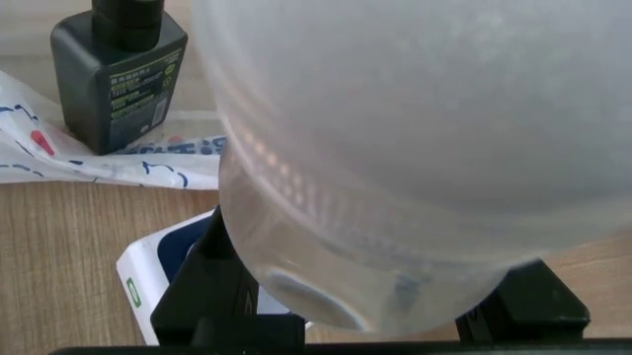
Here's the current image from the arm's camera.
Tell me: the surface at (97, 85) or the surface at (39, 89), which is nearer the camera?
the surface at (97, 85)
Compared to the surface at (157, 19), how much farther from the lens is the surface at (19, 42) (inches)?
Around 2.4 inches, I think.
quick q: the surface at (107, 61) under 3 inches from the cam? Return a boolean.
False
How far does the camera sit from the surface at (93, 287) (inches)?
It's roughly 8.0 inches from the lens.
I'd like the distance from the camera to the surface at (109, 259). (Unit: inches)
Roughly 8.4 inches.
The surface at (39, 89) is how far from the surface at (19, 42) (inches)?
I'd say 1.3 inches.
